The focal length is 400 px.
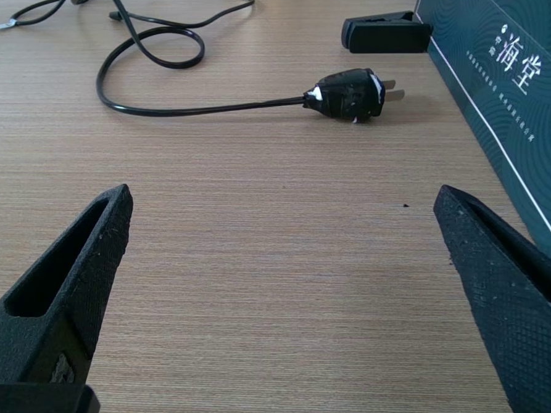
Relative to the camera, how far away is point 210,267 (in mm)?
162

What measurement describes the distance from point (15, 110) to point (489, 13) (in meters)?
0.285

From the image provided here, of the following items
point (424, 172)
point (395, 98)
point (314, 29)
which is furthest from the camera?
point (314, 29)

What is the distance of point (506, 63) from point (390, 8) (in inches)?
7.27

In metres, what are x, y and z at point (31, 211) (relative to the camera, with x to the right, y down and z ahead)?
(-0.116, 0.002, 0.182)

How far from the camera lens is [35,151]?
21.4 cm

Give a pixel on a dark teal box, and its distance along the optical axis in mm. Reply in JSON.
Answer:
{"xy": [535, 109], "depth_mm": 179}

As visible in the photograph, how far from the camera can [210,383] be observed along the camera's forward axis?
0.129m

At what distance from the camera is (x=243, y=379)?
13.0 cm

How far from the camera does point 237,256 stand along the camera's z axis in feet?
0.545

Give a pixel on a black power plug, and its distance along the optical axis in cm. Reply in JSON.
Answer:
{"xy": [350, 94], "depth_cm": 22.3}

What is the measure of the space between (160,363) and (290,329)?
4.7cm

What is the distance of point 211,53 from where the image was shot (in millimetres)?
298

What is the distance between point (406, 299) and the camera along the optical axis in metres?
0.153

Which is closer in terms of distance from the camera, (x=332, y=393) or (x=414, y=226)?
(x=332, y=393)

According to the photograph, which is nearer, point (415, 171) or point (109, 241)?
point (109, 241)

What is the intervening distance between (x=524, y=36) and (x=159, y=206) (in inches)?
7.39

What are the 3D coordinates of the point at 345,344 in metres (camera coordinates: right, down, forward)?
(0.024, 0.048, 0.140)

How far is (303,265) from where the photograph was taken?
0.537 ft
